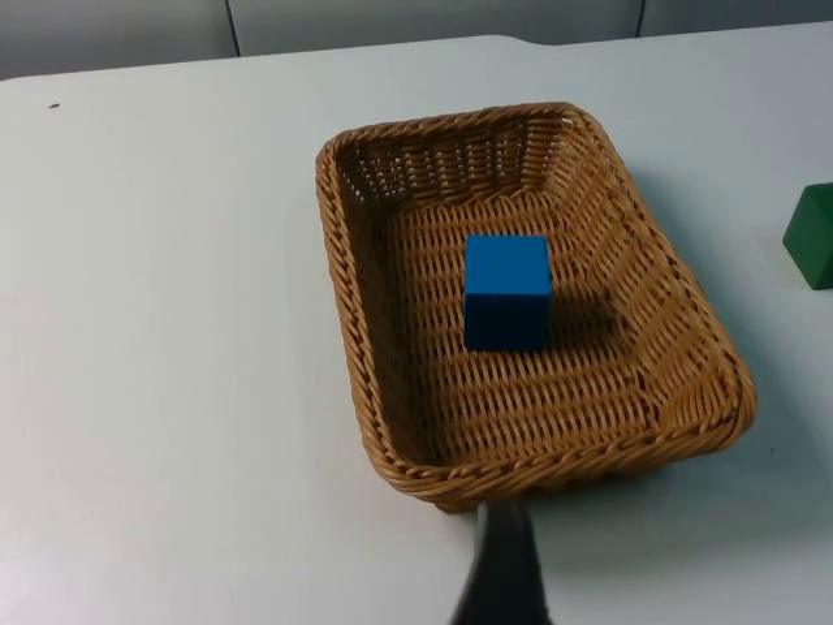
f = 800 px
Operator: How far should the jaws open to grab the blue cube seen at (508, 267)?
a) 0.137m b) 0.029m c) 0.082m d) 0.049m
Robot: d)
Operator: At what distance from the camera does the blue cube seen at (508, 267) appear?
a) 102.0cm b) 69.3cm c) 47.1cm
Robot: c)
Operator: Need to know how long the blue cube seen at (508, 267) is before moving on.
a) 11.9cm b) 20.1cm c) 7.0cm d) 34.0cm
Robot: c)
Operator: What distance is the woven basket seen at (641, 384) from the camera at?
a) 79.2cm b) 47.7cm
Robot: b)
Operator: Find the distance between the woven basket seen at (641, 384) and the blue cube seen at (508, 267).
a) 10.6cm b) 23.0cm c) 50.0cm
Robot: a)
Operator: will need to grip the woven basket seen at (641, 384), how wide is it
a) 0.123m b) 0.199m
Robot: b)
